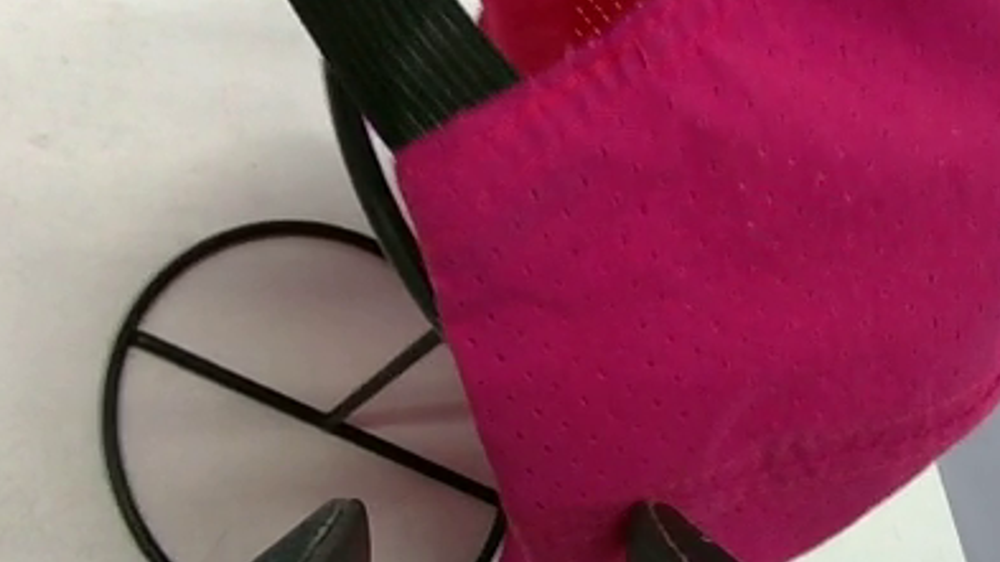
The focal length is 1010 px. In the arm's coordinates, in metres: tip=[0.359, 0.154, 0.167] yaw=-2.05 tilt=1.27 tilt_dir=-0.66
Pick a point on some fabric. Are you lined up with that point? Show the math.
Fabric: pixel (772, 225)
Spot straight below the gripper: (479, 506)
Gap right in the picture: about 0.014 m
Gap up in the picture: about 0.029 m
Picture right, in the arm's axes = (cos(yaw), sin(yaw)) = (cos(-2.05), sin(-2.05)) = (-0.461, -0.887)
Picture up, in the arm's axes = (-sin(yaw), cos(yaw)) = (0.887, -0.461)
Move = gap right * picture right + gap up * picture up = 0.014 * (-0.461, -0.887) + 0.029 * (0.887, -0.461) = (0.019, -0.026) m
Target = tip + move = (0.359, 0.154) + (0.019, -0.026) = (0.378, 0.128) m
Length of the move = sqrt(0.019^2 + (-0.026)^2) = 0.032 m
Lined up (within 0.02 m)? 0.032 >= 0.02, so no
